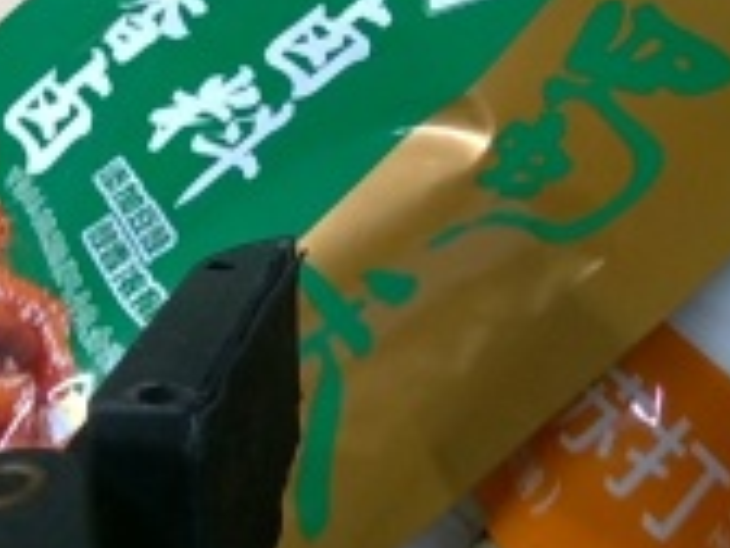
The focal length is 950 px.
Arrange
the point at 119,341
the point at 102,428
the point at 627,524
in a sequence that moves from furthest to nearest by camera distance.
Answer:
the point at 119,341 > the point at 627,524 > the point at 102,428

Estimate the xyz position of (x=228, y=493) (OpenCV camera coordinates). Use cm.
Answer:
(-1.1, 1.8, 7.8)

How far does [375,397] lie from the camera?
0.131 meters

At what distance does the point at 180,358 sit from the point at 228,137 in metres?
0.095

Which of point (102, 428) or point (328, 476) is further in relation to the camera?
point (328, 476)

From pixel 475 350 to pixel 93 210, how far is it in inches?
3.24

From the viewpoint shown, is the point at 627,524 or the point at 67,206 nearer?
the point at 627,524

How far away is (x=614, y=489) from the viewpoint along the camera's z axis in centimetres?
11.9

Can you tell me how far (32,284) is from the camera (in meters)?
0.175

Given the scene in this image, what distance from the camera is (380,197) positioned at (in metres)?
0.150

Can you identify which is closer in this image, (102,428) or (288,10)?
(102,428)

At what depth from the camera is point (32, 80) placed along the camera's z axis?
0.651 feet

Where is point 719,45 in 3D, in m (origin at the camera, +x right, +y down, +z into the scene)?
(0.050, -0.032, 0.127)

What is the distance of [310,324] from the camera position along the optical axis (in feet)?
0.481

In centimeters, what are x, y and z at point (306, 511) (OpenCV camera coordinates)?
(-0.7, 3.1, 12.6)

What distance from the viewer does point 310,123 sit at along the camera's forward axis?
0.533ft

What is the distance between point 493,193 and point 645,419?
4.0 cm

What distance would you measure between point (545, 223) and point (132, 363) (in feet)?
0.231

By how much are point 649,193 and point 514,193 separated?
0.021m

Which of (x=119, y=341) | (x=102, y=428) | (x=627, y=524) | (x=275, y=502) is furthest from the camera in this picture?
(x=119, y=341)

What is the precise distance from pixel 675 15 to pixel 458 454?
0.231ft

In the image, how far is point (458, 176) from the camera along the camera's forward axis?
0.477 ft

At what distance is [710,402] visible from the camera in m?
0.118
